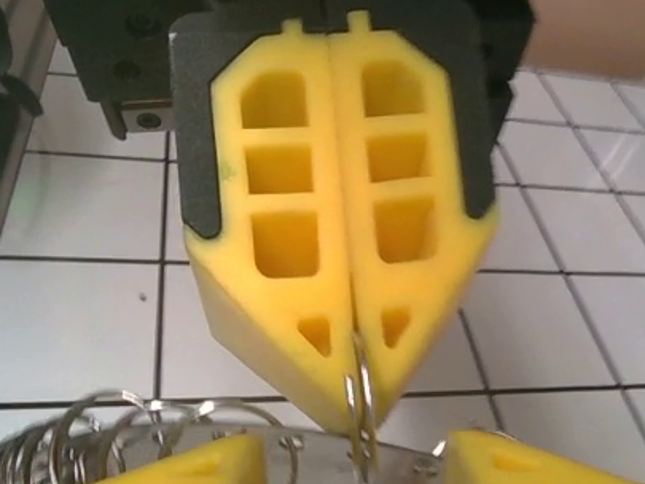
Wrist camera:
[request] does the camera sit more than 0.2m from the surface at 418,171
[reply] No
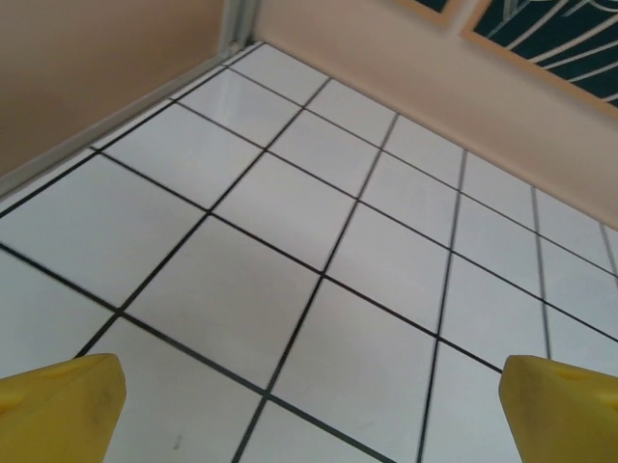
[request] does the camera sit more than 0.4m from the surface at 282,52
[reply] Yes
